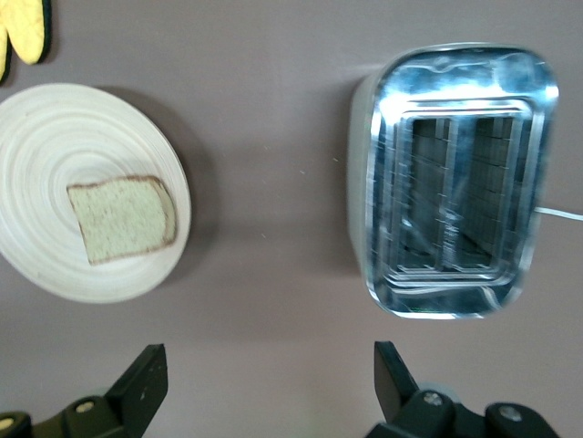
[request] Point (550, 163) vs point (373, 228), which is nearer the lens? Tell me briefly.
[reply] Point (373, 228) is in front.
[request] What depth would a depth sensor at the camera report for point (332, 227) in inches? Tell me briefly.
[reply] About 20.1 inches from the camera.
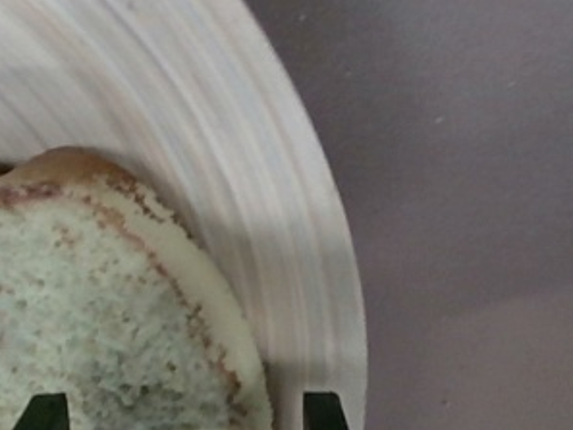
[request] Point (176, 307) vs point (508, 157), which is nearer the lens? Tell me briefly.
[reply] Point (176, 307) is in front.
[request] What depth would a depth sensor at the camera report for point (199, 261) in inches? Tell me briefly.
[reply] About 6.0 inches from the camera.
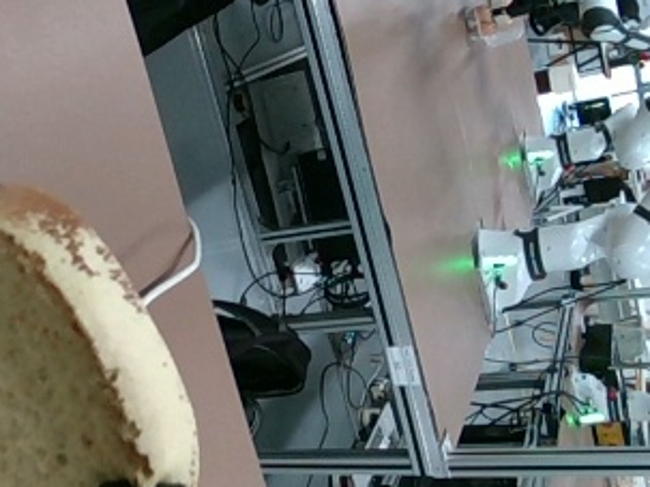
[request] Point (490, 179) vs point (35, 483), which is nearer the lens? Tell me briefly.
[reply] Point (35, 483) is in front.
[request] What depth would a depth sensor at the camera report for point (408, 153) in inches? Tell me briefly.
[reply] About 65.4 inches from the camera.
